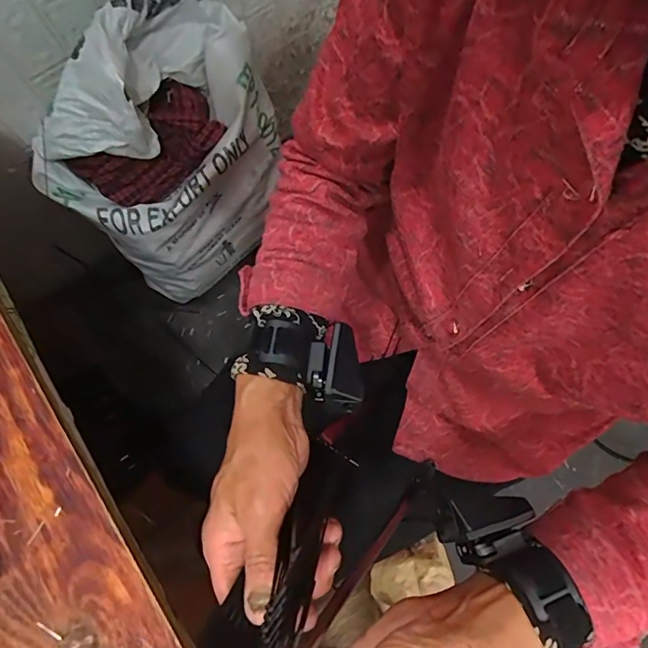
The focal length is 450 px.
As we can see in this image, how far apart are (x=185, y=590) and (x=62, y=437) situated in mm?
780

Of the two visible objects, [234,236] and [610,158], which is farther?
[234,236]

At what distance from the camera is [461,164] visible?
245 mm

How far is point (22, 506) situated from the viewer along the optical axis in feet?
1.10

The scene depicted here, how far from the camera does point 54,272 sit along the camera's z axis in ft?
3.89

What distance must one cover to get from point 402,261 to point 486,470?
26.0cm

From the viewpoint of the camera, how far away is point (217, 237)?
993mm

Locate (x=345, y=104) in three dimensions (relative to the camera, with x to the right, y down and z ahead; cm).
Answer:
(1.4, -14.5, 29.7)

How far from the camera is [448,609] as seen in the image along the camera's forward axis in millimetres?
266

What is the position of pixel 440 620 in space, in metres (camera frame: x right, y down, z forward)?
(0.066, 0.169, 0.258)

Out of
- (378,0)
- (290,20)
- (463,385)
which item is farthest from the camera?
(290,20)

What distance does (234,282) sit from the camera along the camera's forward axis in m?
1.21

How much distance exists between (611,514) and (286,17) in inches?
43.45

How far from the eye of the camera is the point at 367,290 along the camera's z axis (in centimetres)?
48.8

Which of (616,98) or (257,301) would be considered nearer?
(616,98)

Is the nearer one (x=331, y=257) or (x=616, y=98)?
(x=616, y=98)

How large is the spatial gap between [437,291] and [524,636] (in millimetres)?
220

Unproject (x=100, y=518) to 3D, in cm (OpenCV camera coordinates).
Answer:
(-16.3, 14.2, 32.8)

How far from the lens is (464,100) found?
22.1 cm

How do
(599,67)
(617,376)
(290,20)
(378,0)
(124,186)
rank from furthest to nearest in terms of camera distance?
(290,20)
(124,186)
(617,376)
(378,0)
(599,67)

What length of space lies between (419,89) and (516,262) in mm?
109

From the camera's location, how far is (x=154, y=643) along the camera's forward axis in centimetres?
30.8

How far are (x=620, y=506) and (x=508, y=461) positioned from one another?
187 millimetres
